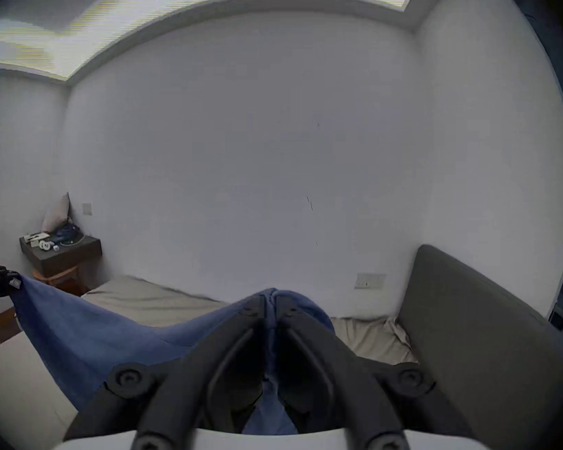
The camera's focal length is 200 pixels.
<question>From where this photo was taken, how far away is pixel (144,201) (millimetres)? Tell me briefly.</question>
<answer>Pixel (144,201) is at a depth of 1046 mm.</answer>
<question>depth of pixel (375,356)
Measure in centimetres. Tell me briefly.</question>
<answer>The distance from the camera to pixel (375,356) is 74.8 cm.</answer>
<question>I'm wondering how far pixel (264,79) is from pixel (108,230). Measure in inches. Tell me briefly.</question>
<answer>The distance of pixel (108,230) from pixel (264,79) is about 60.9 in.</answer>
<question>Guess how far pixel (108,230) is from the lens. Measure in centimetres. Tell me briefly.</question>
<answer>Measured from the camera, pixel (108,230) is 113.5 cm away.</answer>
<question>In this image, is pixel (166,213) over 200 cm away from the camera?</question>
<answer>No</answer>
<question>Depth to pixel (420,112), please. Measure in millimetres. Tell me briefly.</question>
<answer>From the lens, pixel (420,112) is about 789 mm away.</answer>
